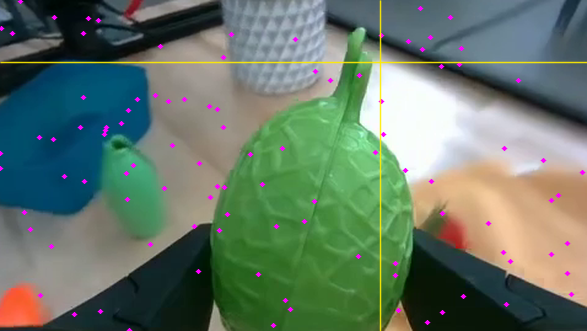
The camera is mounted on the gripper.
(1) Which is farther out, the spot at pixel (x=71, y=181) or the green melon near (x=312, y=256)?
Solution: spot at pixel (x=71, y=181)
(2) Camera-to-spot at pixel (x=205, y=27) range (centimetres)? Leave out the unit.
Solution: 69.5
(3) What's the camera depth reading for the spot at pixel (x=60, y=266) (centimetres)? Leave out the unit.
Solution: 32.5
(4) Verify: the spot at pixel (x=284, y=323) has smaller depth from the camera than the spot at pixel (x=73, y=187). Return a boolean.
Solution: true
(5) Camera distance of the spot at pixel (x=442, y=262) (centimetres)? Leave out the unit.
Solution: 8.3
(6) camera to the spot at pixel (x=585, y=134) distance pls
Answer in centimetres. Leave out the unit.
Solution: 44.8
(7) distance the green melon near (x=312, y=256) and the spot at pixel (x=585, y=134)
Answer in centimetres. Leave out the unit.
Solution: 48.9
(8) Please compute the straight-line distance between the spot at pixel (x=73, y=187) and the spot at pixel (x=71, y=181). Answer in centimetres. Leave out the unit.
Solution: 0.7
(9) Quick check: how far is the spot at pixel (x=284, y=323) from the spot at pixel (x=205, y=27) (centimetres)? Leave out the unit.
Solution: 68.8
